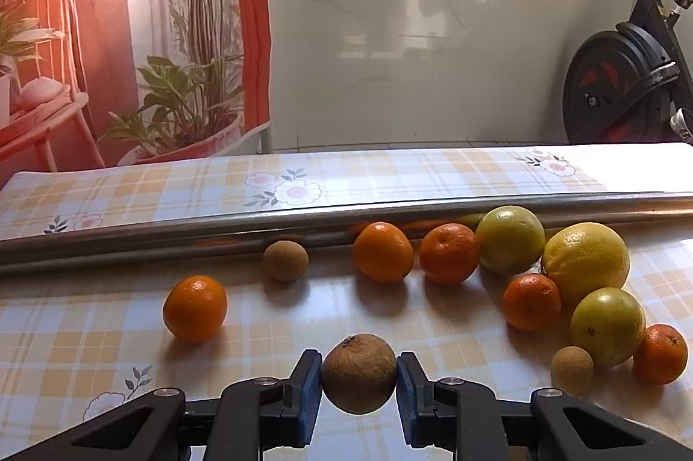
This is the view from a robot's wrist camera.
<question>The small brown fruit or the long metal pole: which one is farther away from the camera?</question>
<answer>The long metal pole lies farther out.</answer>
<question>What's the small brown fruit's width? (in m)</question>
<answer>Close to 0.026 meters.</answer>
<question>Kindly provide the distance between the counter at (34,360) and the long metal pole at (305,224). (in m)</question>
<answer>0.202 meters</answer>
